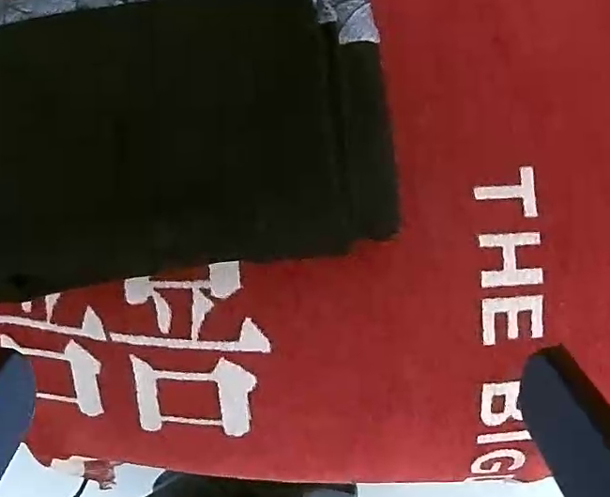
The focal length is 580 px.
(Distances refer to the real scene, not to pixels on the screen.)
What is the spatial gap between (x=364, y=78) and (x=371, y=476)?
0.268 metres

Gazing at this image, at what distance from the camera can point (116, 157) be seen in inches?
11.96

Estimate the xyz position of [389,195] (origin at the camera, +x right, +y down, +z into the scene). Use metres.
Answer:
(0.046, -0.028, 0.313)

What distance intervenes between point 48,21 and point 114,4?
0.047 metres

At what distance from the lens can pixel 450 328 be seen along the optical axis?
346mm

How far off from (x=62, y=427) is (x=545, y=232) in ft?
1.205

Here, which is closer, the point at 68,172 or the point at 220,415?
the point at 68,172

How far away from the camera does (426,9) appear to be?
1.167ft

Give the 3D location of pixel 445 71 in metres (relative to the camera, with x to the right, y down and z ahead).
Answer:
(0.090, -0.111, 0.350)

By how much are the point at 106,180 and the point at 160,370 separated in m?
0.137

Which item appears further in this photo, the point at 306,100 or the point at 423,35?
the point at 423,35

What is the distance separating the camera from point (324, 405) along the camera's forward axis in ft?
1.191

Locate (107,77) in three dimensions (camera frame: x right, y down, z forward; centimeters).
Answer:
(-11.4, -9.7, 31.1)

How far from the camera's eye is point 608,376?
0.339 meters

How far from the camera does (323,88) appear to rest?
0.297 meters

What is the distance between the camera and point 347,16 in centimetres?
31.7

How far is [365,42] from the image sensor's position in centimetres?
31.8

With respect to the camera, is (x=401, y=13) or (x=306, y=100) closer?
(x=306, y=100)

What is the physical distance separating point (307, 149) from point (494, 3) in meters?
0.181

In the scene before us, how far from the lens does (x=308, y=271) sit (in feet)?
1.164

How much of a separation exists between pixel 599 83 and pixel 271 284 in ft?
0.826
